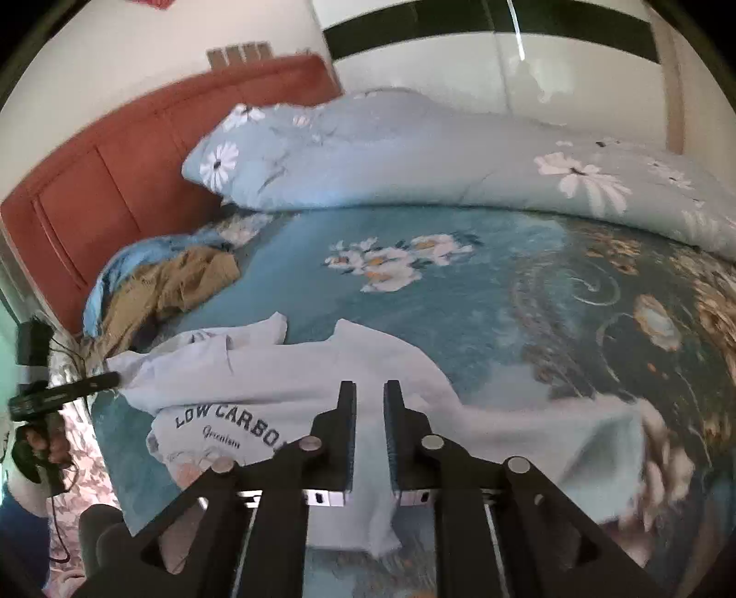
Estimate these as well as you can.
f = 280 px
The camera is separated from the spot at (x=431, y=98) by 50.7 in.
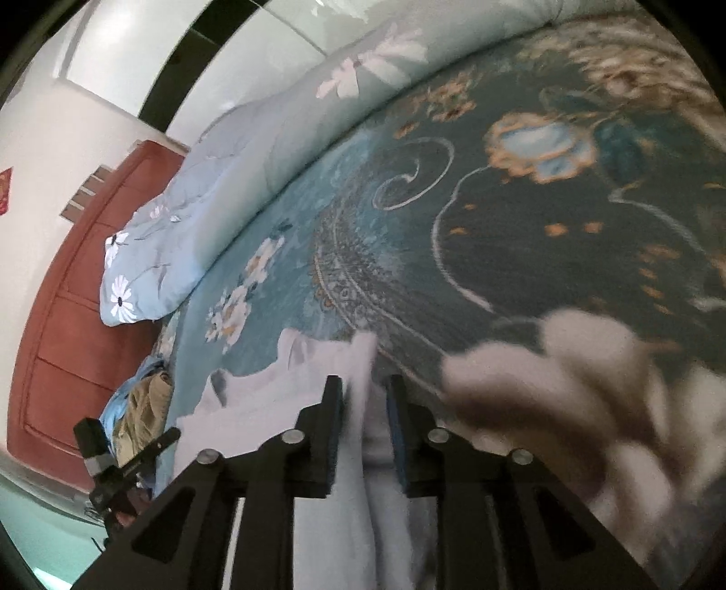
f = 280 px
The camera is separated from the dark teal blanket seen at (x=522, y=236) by 4.5 in.
